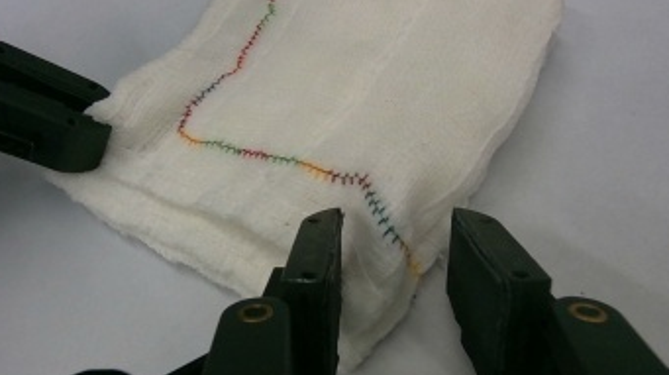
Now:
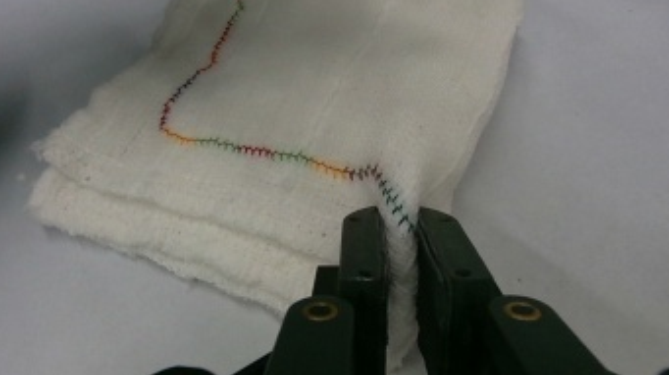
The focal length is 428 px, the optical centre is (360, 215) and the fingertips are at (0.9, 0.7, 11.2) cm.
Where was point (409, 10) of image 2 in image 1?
[438, 17]
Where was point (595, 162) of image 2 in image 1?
[656, 164]
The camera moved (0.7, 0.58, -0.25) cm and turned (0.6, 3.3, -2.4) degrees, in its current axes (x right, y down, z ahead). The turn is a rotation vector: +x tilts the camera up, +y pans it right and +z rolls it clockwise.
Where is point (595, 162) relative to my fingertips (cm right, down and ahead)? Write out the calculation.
In image 1: (656, 164)
Lens distortion: small
With the camera's turn undone = (656, 164) rotated by (-0.6, -3.3, 2.4) degrees = (622, 182)
Parallax in x = 622 - 595 = 27 px
Pixels from centre = 622 - 360 = 262 px
Depth = (focal length * move right - pixels from centre * move ahead) / parallax = (428 * 0.7 - 262 * (-0.25)) / 27 = (299.6 - (-65.5)) / 27 = 365.1 / 27 = 13.5 cm
Right of the camera = (x - centre x) * depth / focal length = (595 - 360) * 13.5 / 428 = 7.4 cm
Down from the camera = (y - centre y) * depth / focal length = (162 - 215) * 13.5 / 428 = -1.7 cm
Offset = (right, down, depth) - fingertips = (7.4, -1.7, 13.5) - (0.9, 0.7, 11.2) = (6.5, -2.4, 2.3) cm
Between the fingers? no
